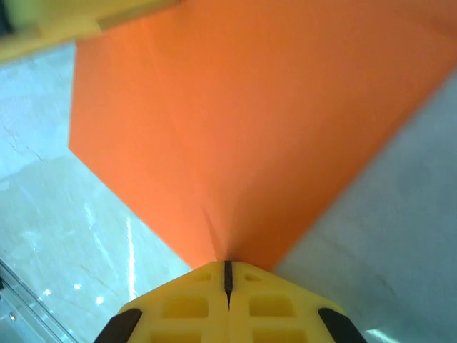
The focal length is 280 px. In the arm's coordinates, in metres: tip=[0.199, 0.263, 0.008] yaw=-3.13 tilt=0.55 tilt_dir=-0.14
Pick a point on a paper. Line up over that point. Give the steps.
Paper: at (250, 121)
Going straight down, the gripper lands at: (232, 274)
Offset right in the picture ≈ 0.007 m
Offset up in the picture ≈ 0.053 m
Picture right, in the arm's axes = (cos(yaw), sin(yaw)) = (cos(-3.13), sin(-3.13)) = (-1.000, -0.012)
Picture up, in the arm's axes = (-sin(yaw), cos(yaw)) = (0.012, -1.000)
Move = offset right · picture right + offset up · picture up = 0.007 · (-1.000, -0.012) + 0.053 · (0.012, -1.000) = (-0.006, -0.053) m
Target = tip + move = (0.199, 0.263) + (-0.006, -0.053) = (0.193, 0.210) m
Distance to move = √((-0.006)² + (-0.053)²) = 0.053 m
Lined up to begin with (within 0.02 m)? 0.053 ≥ 0.02, so no
